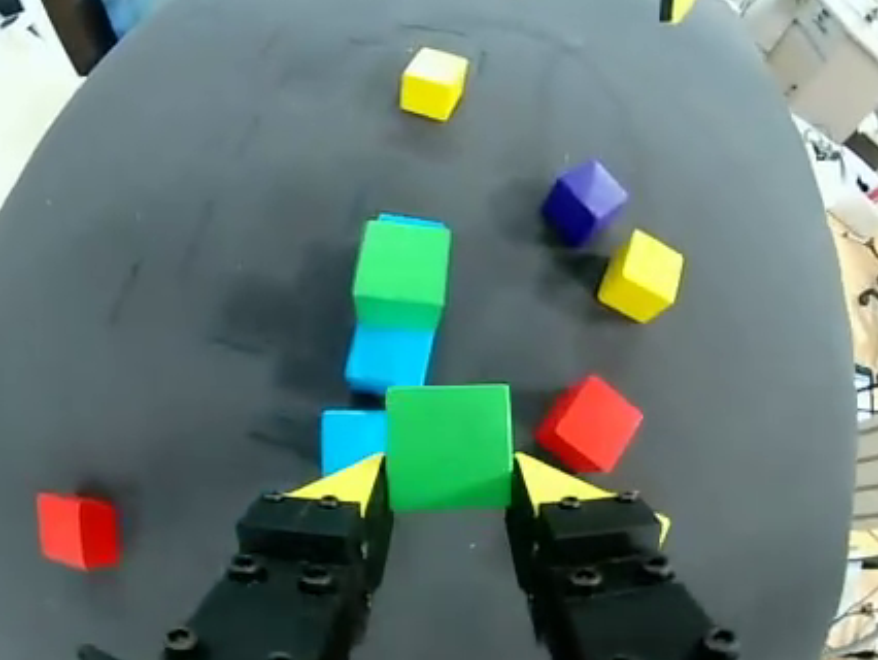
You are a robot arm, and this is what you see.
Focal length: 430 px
A gripper closing on the held green cube near (452, 444) needs an opening of about 0.030 m.
The camera is separated from the held green cube near (452, 444) by 0.099 m.
